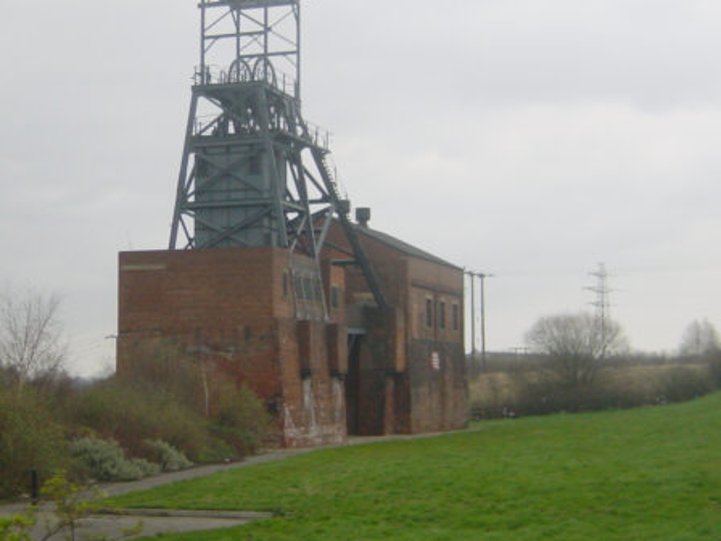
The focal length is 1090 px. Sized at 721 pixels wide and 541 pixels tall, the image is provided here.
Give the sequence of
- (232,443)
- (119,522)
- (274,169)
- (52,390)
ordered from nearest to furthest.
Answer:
1. (119,522)
2. (52,390)
3. (232,443)
4. (274,169)

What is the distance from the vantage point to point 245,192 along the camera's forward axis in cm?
3895

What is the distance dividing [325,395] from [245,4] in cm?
1453

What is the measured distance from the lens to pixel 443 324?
5101 centimetres

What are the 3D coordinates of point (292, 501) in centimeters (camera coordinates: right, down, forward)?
(-116, 390, 1840)

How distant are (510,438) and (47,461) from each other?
69.7 feet

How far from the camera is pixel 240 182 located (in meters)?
39.0

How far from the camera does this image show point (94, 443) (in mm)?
24672

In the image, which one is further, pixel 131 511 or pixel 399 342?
pixel 399 342

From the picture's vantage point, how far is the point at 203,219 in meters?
39.3

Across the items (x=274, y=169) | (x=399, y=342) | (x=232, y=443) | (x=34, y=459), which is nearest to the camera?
(x=34, y=459)

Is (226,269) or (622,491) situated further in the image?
(226,269)

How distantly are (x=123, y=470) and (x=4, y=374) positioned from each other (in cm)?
354

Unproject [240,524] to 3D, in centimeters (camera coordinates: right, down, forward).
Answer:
(-177, 374, 1604)

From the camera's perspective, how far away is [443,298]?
51096mm

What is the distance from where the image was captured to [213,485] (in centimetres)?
2235

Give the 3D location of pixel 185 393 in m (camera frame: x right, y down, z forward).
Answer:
(-5.15, 3.63, 32.13)

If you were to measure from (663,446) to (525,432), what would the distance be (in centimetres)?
1828

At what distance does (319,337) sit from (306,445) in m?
3.89

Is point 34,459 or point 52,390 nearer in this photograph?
point 34,459

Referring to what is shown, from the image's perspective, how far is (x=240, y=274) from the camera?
35.0 metres

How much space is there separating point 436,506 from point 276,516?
8.12 ft

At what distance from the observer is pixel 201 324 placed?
35259 mm
